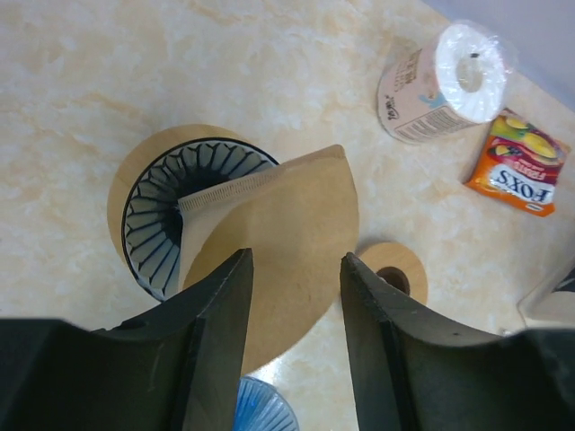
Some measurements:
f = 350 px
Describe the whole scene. Dark gripper fingers reach over a light, marbled surface, near a tan paper filter that is partly inside a black ribbed cone. A plastic-wrapped roll and a red and orange packet lie toward the upper right. A round wooden piece with a dark center sits near the gripper, and part of a blue ribbed item shows at the bottom.
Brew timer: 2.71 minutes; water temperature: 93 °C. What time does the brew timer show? The brew timer shows 2.71 minutes.
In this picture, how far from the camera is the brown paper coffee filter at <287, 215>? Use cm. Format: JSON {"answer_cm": 16.8}
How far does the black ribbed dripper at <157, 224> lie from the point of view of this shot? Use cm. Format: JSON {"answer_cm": 20.0}
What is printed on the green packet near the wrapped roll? The packet is red and orange, not green.
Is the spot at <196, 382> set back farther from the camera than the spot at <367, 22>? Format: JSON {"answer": false}
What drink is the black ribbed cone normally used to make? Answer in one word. Coffee
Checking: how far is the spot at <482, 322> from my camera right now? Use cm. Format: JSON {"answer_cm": 51.5}
